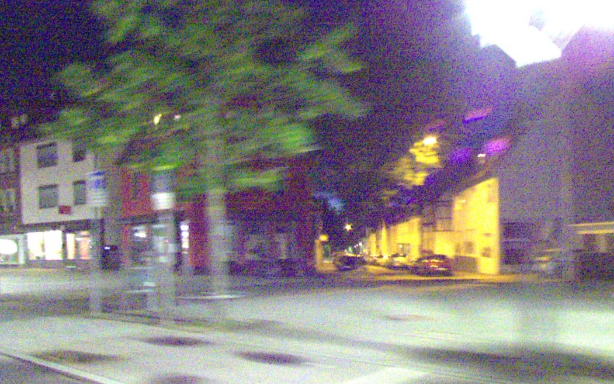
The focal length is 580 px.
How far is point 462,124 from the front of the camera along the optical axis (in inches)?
1213

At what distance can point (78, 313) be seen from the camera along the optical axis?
519 inches

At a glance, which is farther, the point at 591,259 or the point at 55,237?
the point at 55,237

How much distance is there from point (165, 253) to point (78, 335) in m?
2.23

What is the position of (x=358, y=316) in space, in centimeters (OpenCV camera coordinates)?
(97, 227, 1074)

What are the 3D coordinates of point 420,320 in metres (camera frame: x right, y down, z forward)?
(1.98, 2.17, 9.91)

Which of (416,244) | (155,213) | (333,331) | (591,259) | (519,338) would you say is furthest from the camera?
(416,244)

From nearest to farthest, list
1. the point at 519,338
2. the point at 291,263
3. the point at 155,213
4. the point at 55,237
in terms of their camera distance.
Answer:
the point at 519,338, the point at 155,213, the point at 291,263, the point at 55,237

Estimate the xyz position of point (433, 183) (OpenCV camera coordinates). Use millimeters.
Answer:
(12104, -788, 55266)

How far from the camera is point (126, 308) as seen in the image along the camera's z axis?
1385 centimetres

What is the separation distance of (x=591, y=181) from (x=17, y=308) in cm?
3151

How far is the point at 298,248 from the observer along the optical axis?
110ft

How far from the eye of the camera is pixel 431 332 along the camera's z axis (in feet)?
28.2

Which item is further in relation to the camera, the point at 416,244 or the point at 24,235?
the point at 416,244

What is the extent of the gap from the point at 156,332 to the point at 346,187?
22.4 m

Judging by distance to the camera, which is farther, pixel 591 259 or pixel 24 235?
pixel 24 235

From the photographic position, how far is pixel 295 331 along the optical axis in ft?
30.4

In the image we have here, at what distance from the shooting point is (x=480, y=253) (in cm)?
3788

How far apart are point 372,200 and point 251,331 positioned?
24194 mm

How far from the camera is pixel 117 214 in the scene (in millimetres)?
39005

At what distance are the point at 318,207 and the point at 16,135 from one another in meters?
24.6

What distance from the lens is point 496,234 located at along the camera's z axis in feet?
113

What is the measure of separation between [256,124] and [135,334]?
4.49 meters
